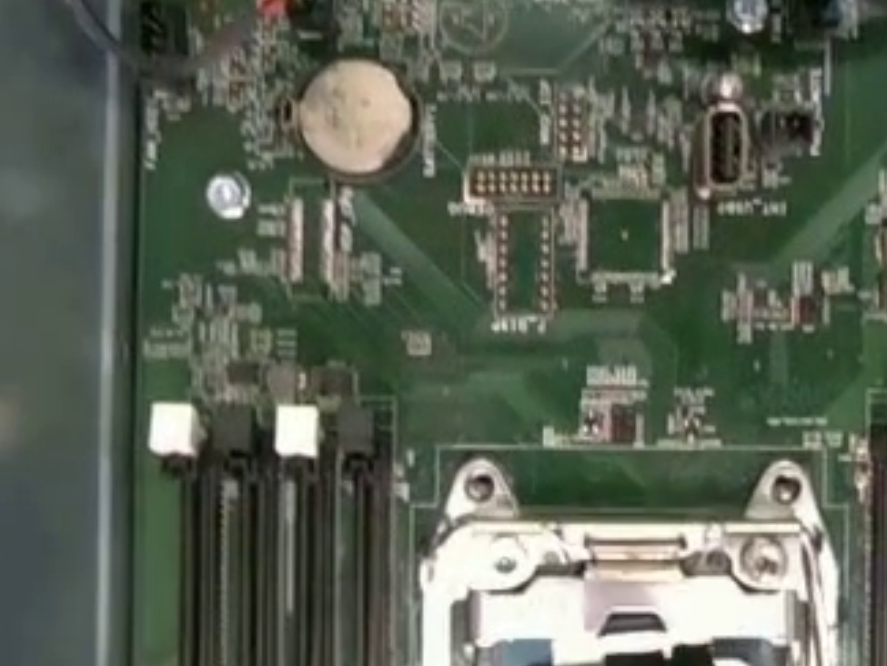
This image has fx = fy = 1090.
Query: Do you know how wide the coin battery seen at x=356, y=116 is?
Result: 0.9 in
